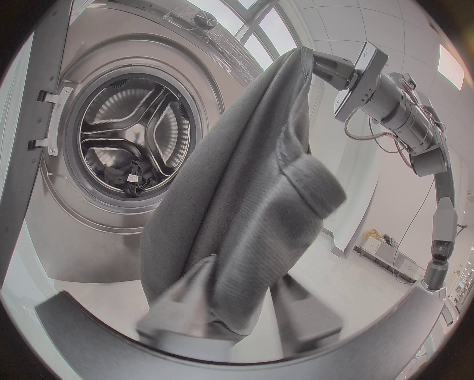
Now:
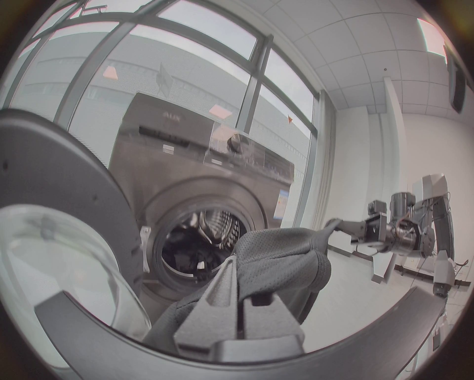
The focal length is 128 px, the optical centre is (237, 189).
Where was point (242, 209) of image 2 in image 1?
[193, 91]
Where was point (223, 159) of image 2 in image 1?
[182, 25]
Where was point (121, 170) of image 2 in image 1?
out of view
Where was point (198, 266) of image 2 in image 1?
[129, 179]
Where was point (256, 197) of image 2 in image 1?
[215, 83]
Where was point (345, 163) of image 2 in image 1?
[321, 137]
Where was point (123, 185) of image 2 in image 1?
out of view
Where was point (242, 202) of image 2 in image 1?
[195, 83]
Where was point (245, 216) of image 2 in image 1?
[197, 102]
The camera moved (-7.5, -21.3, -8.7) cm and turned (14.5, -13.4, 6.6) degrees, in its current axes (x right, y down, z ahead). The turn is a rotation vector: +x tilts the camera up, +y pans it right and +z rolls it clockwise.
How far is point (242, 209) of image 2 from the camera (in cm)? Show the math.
Match in image 1: (193, 91)
Lens distortion: too large to triangulate
Depth by eye ≈ 40.7 cm
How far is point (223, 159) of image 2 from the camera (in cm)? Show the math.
Match in image 1: (182, 25)
Lens distortion: too large to triangulate
Depth by eye ≈ 33.3 cm
